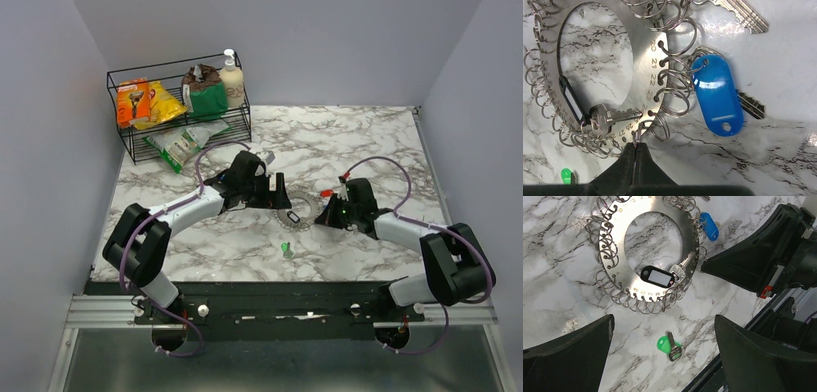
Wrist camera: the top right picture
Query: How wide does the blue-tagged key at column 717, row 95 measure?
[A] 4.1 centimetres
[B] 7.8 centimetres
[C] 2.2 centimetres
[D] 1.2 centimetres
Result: [C]
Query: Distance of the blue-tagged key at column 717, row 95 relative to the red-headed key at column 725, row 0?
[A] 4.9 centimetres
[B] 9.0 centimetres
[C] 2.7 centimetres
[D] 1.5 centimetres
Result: [A]
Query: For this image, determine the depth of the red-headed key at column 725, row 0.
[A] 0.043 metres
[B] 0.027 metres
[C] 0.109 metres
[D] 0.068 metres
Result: [C]
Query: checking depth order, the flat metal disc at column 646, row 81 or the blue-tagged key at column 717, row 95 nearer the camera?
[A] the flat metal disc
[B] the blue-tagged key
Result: [B]
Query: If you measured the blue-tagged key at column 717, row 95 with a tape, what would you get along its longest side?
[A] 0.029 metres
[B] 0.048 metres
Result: [B]
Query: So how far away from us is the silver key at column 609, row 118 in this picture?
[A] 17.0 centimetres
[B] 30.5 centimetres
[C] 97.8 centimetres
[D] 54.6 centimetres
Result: [A]
